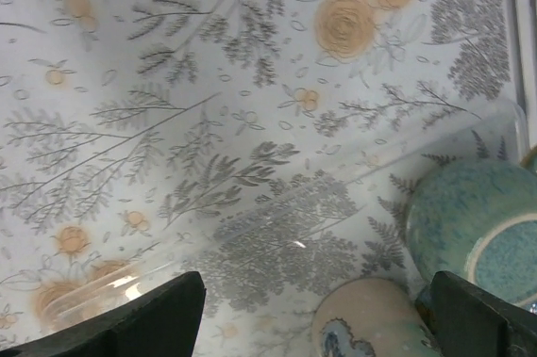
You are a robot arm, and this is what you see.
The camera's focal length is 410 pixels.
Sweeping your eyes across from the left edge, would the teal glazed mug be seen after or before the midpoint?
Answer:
after
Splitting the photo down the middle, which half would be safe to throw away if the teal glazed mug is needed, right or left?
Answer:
left
